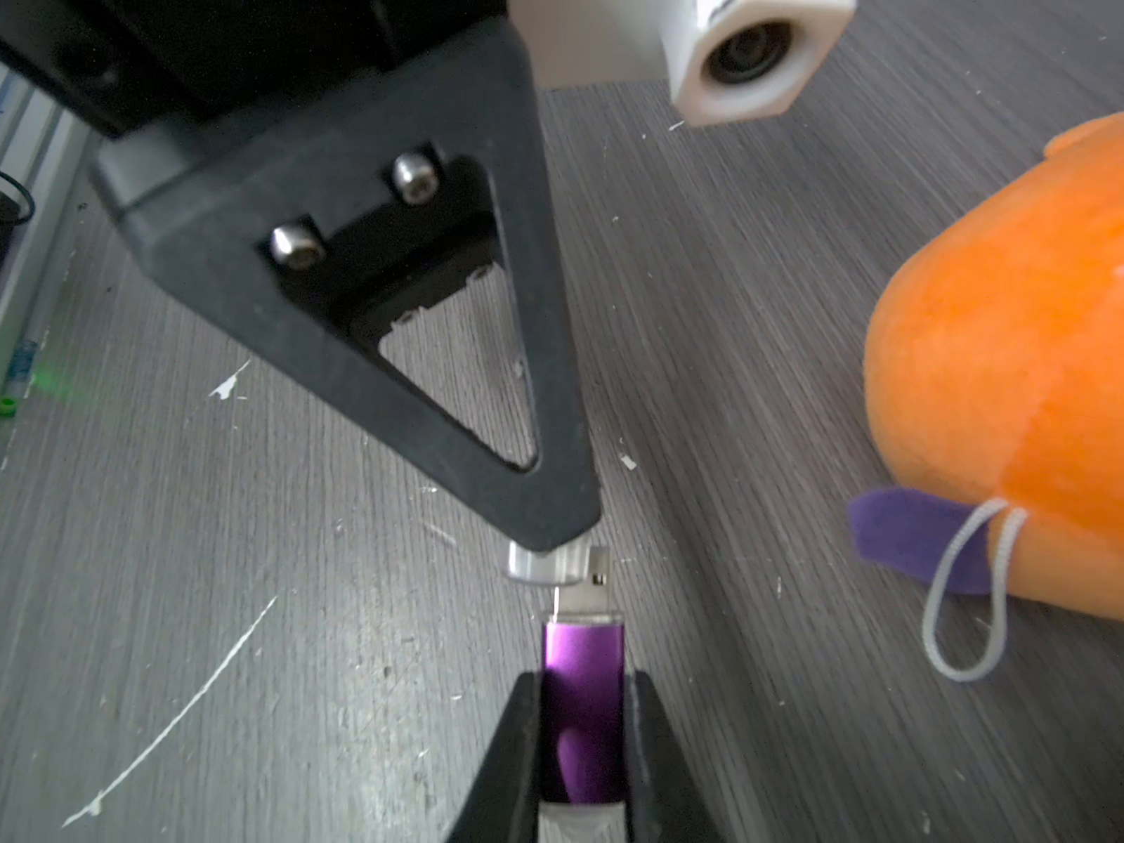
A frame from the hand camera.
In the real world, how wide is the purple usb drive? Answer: Approx. 0.015 meters.
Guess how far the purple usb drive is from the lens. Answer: Approx. 0.092 meters.
